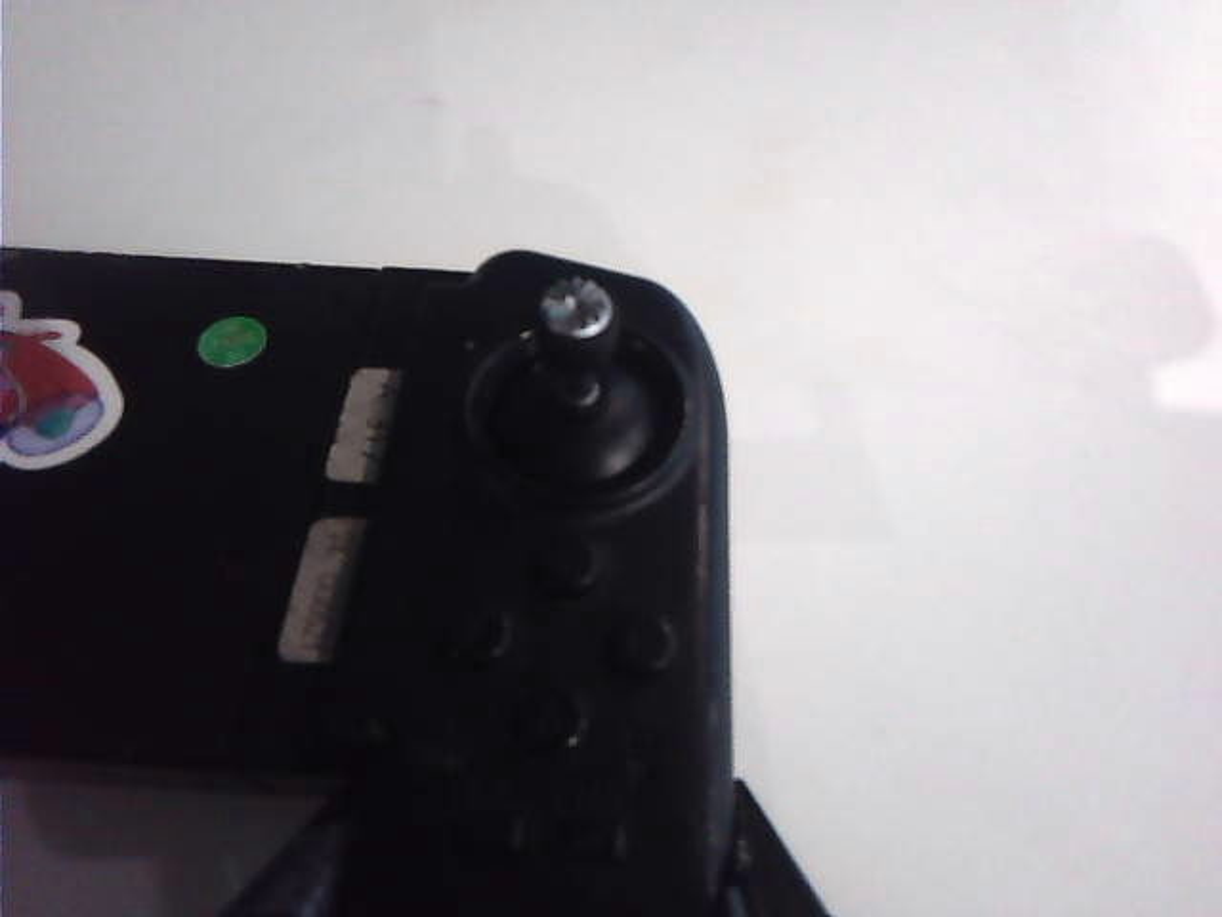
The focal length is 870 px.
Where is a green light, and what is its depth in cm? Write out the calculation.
Pixel: (231, 342)
Edges: (197, 341), (268, 341)
Size in pixels = 268 - 197 = 71 px
True size: about 1.1 cm
Distance from the camera = focal length * true size / size in pixels = 870 * 1.1 / 71 = 13.5 cm
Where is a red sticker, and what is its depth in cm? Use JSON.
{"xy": [50, 404], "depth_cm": 12.5}
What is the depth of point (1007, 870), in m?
0.125
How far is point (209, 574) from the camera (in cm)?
11.4
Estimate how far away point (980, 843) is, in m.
0.127
